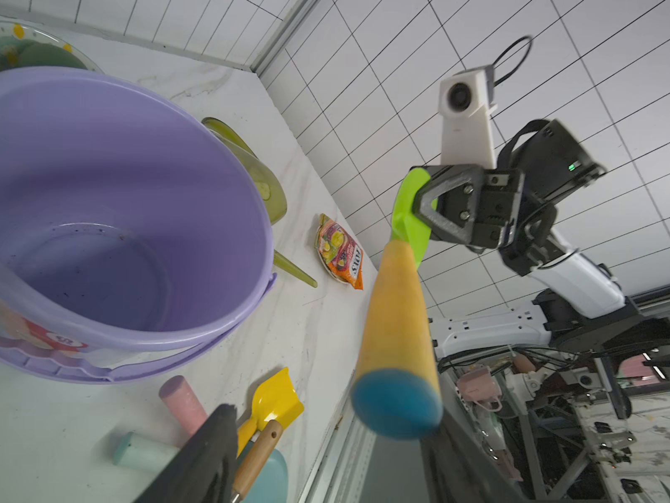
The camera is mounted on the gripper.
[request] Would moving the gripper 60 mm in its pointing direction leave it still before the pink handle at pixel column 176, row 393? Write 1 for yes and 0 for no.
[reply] 1
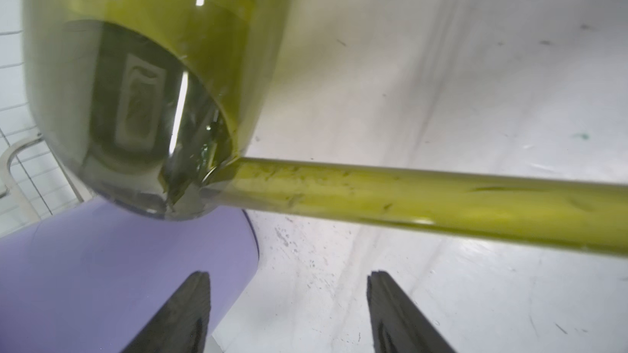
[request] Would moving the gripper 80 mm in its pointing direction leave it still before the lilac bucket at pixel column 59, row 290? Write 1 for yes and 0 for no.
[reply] 0
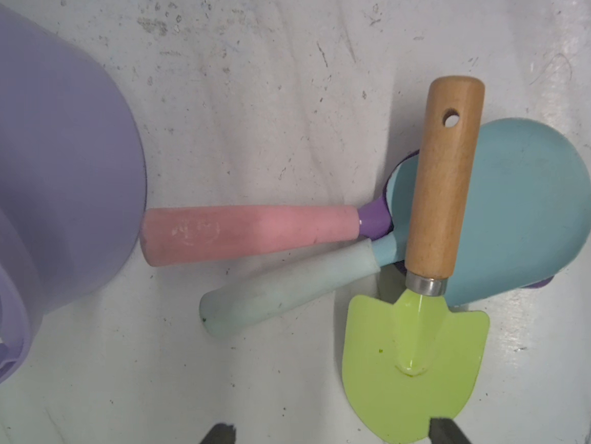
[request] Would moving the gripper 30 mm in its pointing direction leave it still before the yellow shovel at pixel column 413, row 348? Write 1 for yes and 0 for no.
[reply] 1
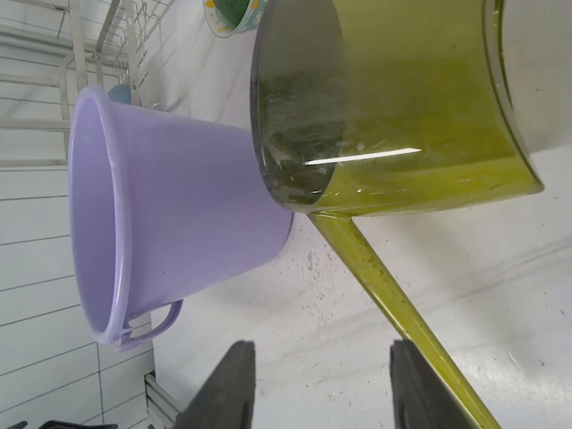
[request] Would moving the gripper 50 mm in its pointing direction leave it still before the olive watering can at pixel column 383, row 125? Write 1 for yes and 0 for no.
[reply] 1
